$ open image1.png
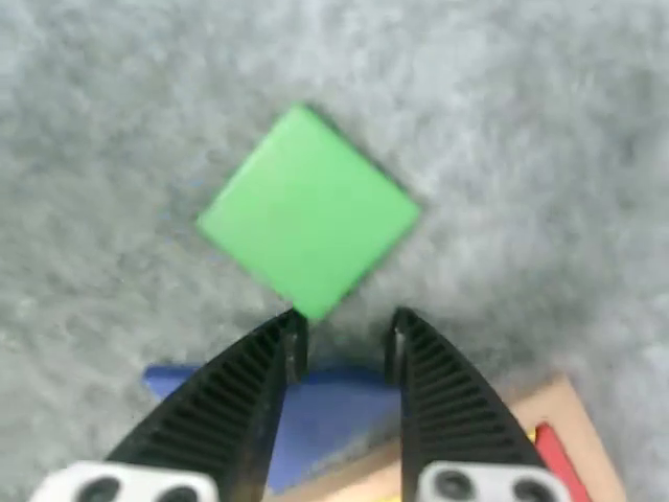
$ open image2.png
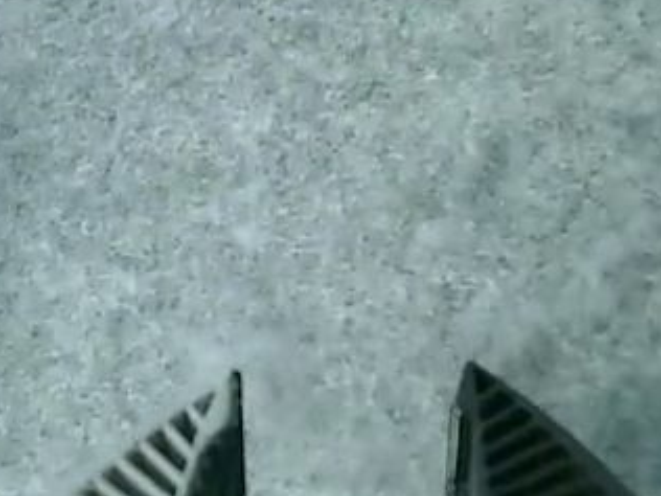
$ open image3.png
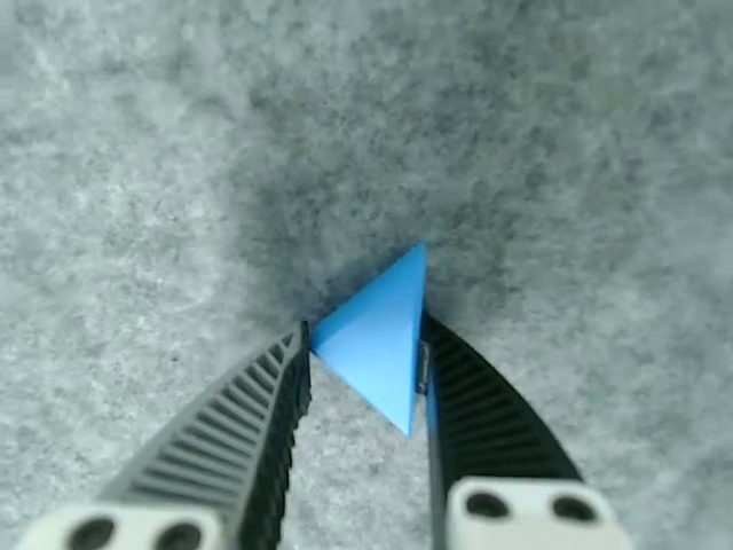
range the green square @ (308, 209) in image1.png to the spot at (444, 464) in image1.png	5 cm.
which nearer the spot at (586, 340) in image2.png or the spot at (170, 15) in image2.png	The spot at (586, 340) in image2.png.
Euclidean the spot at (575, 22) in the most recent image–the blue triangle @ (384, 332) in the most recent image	7 cm.
